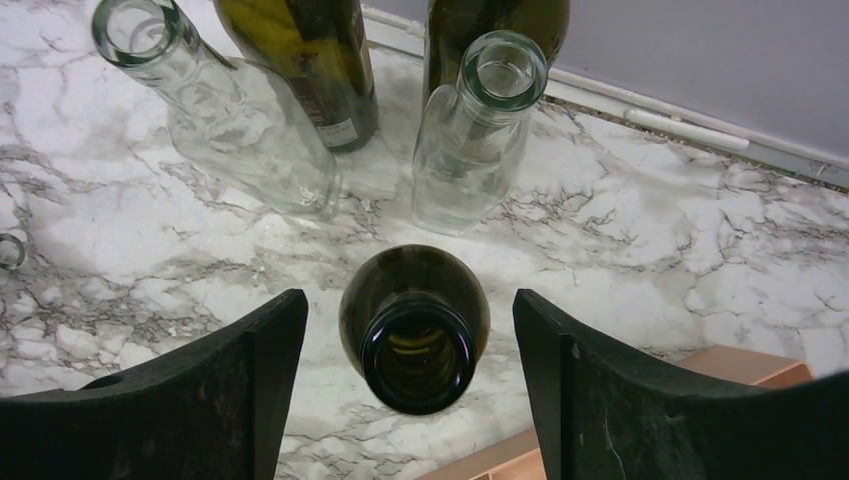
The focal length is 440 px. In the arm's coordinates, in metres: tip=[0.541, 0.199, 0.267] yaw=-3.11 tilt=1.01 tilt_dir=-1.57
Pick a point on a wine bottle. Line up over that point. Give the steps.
Wine bottle: pixel (450, 25)
Spot straight below the gripper: (411, 297)
Error right in the picture ≈ 0.020 m
Error up in the picture ≈ 0.135 m
Picture right, in the arm's axes = (cos(yaw), sin(yaw)) = (cos(-3.11), sin(-3.11)) = (-1.000, -0.032)
Picture up, in the arm's axes = (-sin(yaw), cos(yaw)) = (0.032, -1.000)
Move = error right × picture right + error up × picture up = 0.020 × (-1.000, -0.032) + 0.135 × (0.032, -1.000) = (-0.016, -0.136) m
Target = tip + move = (0.541, 0.199) + (-0.016, -0.136) = (0.525, 0.063) m
Distance to move = √((-0.016)² + (-0.136)²) = 0.137 m
Lined up before moving (within 0.02 m)? 0.137 ≥ 0.02, so no
